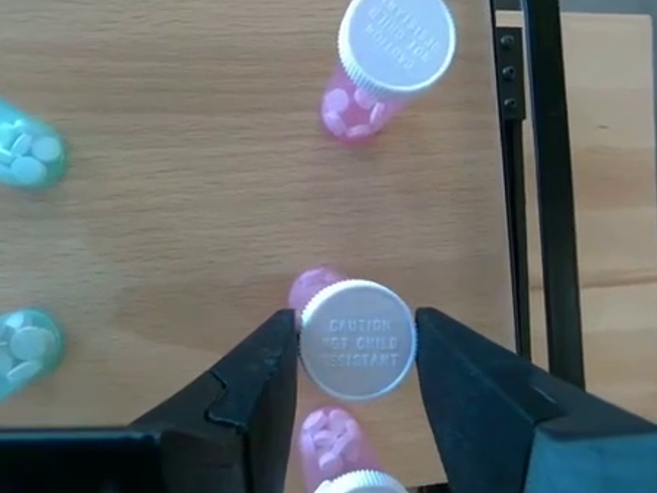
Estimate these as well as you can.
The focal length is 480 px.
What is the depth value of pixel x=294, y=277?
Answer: Pixel x=294, y=277 sits about 16.6 centimetres away.
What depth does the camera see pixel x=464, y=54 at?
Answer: Depth: 17.6 centimetres.
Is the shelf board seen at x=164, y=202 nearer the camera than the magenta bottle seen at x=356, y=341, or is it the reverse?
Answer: It looks like the magenta bottle is nearer.
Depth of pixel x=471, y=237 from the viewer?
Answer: About 17.5 centimetres from the camera.
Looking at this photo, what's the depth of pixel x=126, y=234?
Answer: The camera is 15.9 centimetres from pixel x=126, y=234.
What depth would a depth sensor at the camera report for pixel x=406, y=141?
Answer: Estimated at 17.2 centimetres.
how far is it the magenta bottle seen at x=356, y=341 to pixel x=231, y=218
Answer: approx 7.6 centimetres
